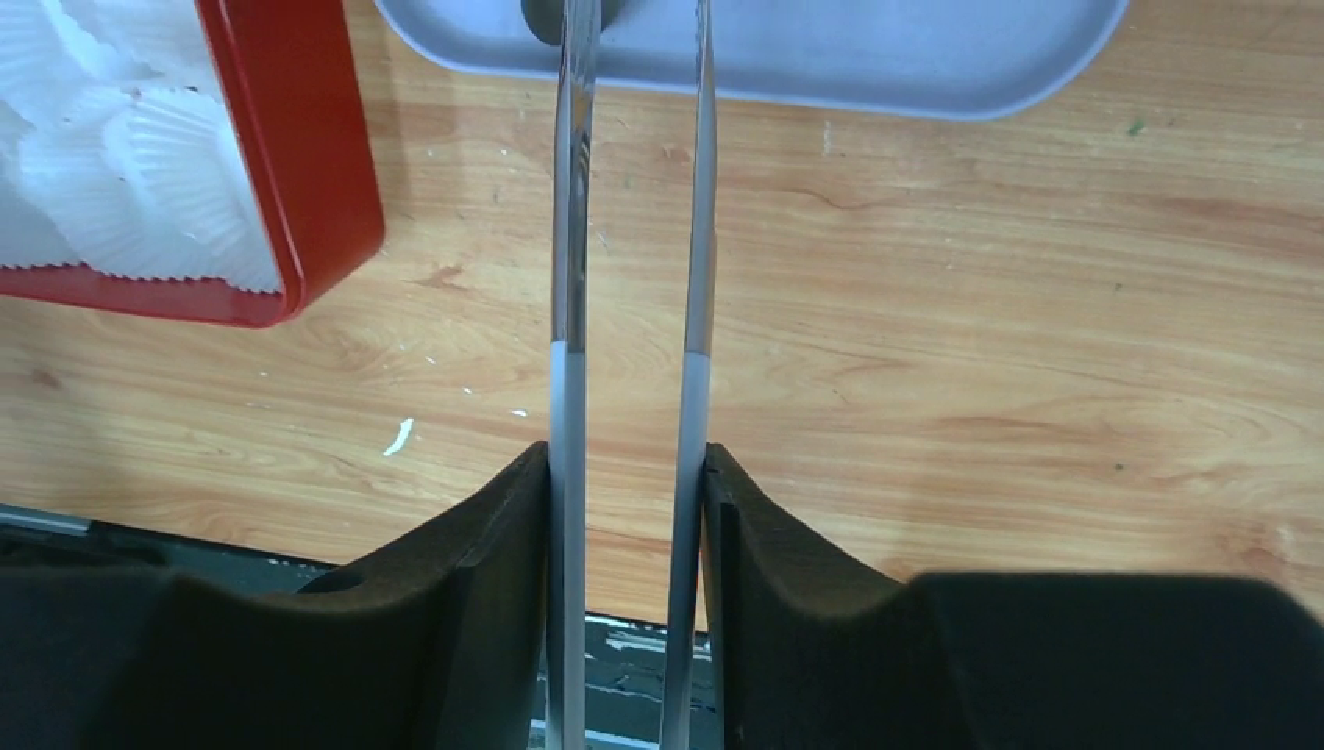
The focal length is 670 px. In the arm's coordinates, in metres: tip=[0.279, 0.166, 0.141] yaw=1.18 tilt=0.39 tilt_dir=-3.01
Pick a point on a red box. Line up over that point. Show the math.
Red box: pixel (278, 39)
Going straight down, the gripper lands at: (707, 260)
Gap right in the picture: about -0.128 m
Gap up in the picture: about 0.076 m
Picture right, in the arm's axes = (cos(yaw), sin(yaw)) = (cos(1.18), sin(1.18)) = (0.381, 0.925)
Picture up, in the arm's axes = (-sin(yaw), cos(yaw)) = (-0.925, 0.381)
Move = gap right * picture right + gap up * picture up = -0.128 * (0.381, 0.925) + 0.076 * (-0.925, 0.381) = (-0.119, -0.089) m
New position = tip + move = (0.279, 0.166) + (-0.119, -0.089) = (0.160, 0.077) m
Length of the move = sqrt((-0.119)^2 + (-0.089)^2) = 0.149 m
Lined up before the move (within 0.02 m)? 0.149 >= 0.02, so no
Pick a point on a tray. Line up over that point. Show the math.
Tray: pixel (926, 58)
Going straight down, the gripper lands at: (707, 260)
Gap right in the picture: about 0.064 m
Gap up in the picture: about 0.072 m
Picture right, in the arm's axes = (cos(yaw), sin(yaw)) = (cos(1.18), sin(1.18)) = (0.381, 0.925)
Picture up, in the arm's axes = (-sin(yaw), cos(yaw)) = (-0.925, 0.381)
Move = gap right * picture right + gap up * picture up = 0.064 * (0.381, 0.925) + 0.072 * (-0.925, 0.381) = (-0.042, 0.087) m
New position = tip + move = (0.279, 0.166) + (-0.042, 0.087) = (0.237, 0.253) m
Length of the move = sqrt((-0.042)^2 + 0.087^2) = 0.097 m
Lined up before the move (within 0.02 m)? 0.097 >= 0.02, so no
